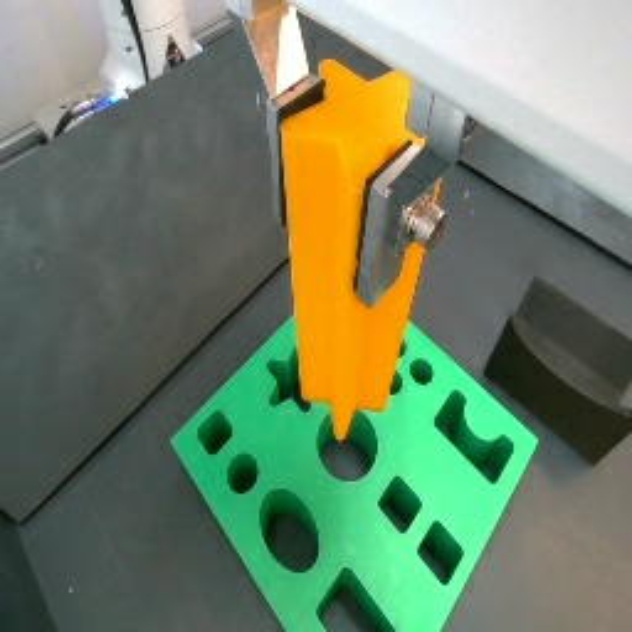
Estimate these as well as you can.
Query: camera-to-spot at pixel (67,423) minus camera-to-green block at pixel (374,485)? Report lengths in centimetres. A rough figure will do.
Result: 5 cm.
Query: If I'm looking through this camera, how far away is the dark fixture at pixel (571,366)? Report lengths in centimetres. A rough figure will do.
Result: 36 cm.
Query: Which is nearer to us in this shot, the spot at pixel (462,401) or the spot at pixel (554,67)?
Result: The spot at pixel (554,67).
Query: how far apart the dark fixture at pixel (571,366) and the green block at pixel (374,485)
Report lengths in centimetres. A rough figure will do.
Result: 21 cm.
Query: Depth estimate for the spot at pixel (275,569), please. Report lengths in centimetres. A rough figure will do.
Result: 29 cm.
